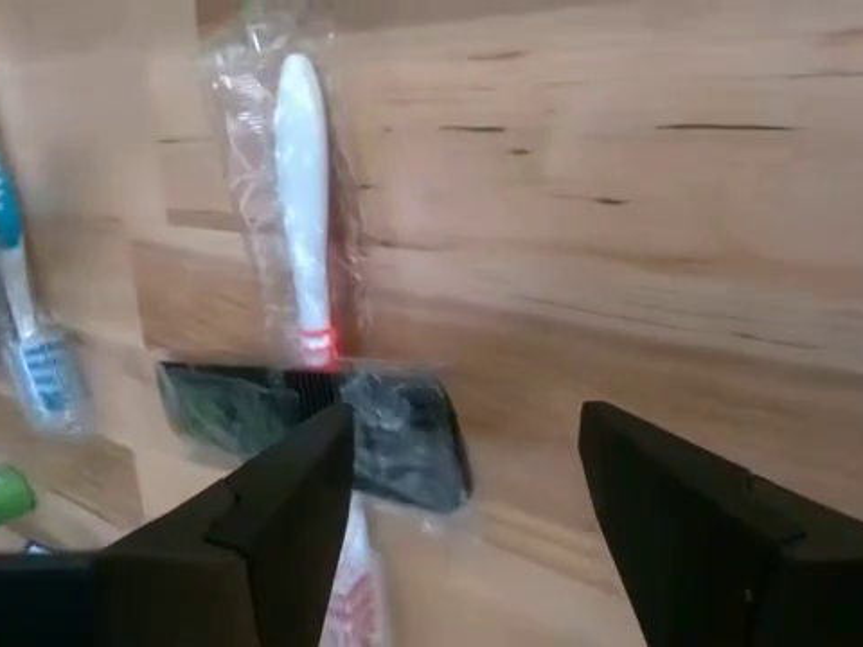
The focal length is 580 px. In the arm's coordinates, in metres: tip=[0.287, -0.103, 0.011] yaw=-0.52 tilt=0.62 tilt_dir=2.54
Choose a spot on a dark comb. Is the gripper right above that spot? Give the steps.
Dark comb: pixel (403, 443)
Spot straight below the gripper: (518, 393)
Offset right in the picture ≈ -0.025 m
Offset up in the picture ≈ -0.017 m
Picture right, in the arm's axes = (cos(yaw), sin(yaw)) = (cos(-0.52), sin(-0.52)) = (0.868, -0.497)
Picture up, in the arm's axes = (-sin(yaw), cos(yaw)) = (0.497, 0.868)
Move = offset right × picture right + offset up × picture up = -0.025 × (0.868, -0.497) + (-0.017) × (0.497, 0.868) = (-0.030, -0.002) m
Goal = tip + move = (0.287, -0.103) + (-0.030, -0.002) = (0.257, -0.105) m
Length of the move = √((-0.030)² + (-0.002)²) = 0.030 m
Lined up (within 0.02 m)? 0.030 ≥ 0.02, so no
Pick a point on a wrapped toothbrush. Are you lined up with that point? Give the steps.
Wrapped toothbrush: pixel (304, 216)
Spot straight below the gripper: (518, 393)
Offset right in the picture ≈ -0.051 m
Offset up in the picture ≈ 0.034 m
Picture right, in the arm's axes = (cos(yaw), sin(yaw)) = (cos(-0.52), sin(-0.52)) = (0.868, -0.497)
Picture up, in the arm's axes = (-sin(yaw), cos(yaw)) = (0.497, 0.868)
Move = offset right × picture right + offset up × picture up = -0.051 × (0.868, -0.497) + 0.034 × (0.497, 0.868) = (-0.027, 0.055) m
Goal = tip + move = (0.287, -0.103) + (-0.027, 0.055) = (0.260, -0.048) m
Length of the move = √((-0.027)² + 0.055²) = 0.061 m
Lined up (within 0.02 m)? 0.061 ≥ 0.02, so no
